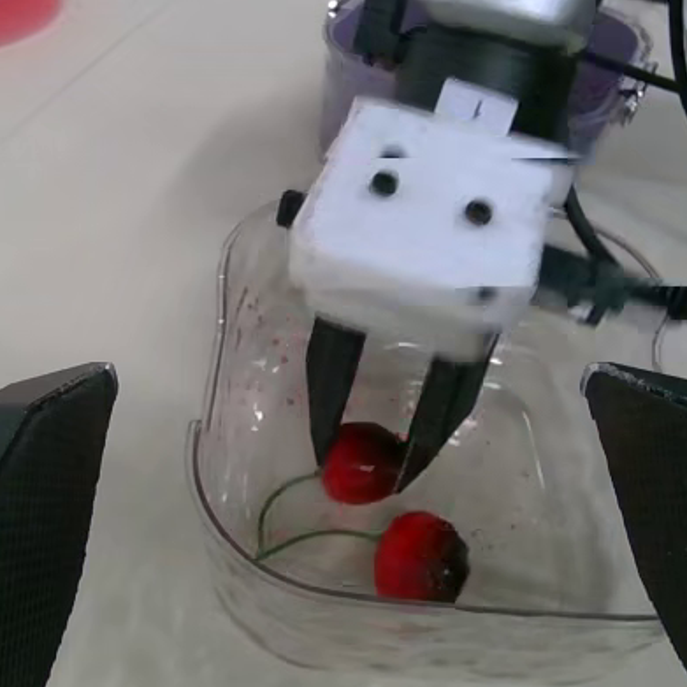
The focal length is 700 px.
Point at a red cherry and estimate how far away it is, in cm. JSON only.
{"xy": [420, 563], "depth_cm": 21.1}
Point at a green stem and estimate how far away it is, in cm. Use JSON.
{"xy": [308, 536], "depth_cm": 24.1}
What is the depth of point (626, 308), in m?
0.16
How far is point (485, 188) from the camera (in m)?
0.14
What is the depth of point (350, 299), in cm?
13.5
